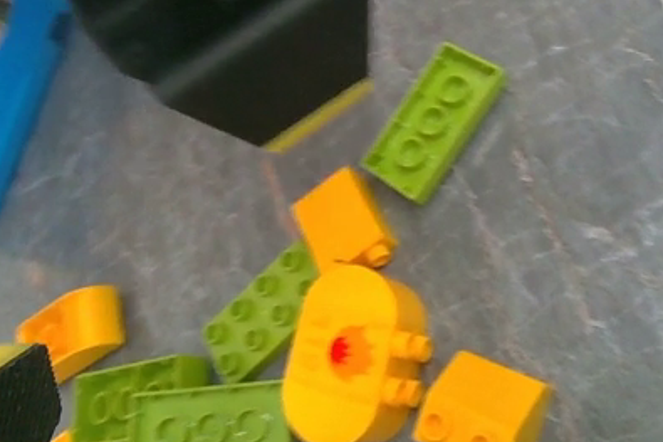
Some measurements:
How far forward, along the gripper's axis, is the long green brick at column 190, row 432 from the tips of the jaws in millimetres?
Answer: 113
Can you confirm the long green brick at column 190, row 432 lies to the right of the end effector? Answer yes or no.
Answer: No.
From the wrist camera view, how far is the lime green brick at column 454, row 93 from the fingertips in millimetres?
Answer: 195
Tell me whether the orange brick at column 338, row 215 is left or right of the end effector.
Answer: left
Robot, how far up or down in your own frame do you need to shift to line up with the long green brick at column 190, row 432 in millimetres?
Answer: down 149
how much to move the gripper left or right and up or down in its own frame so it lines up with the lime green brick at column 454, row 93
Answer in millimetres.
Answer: right 33 / down 34
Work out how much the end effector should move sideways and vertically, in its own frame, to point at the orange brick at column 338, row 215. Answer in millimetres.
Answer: left 15 / down 79
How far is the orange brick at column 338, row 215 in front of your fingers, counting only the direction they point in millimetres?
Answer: 163
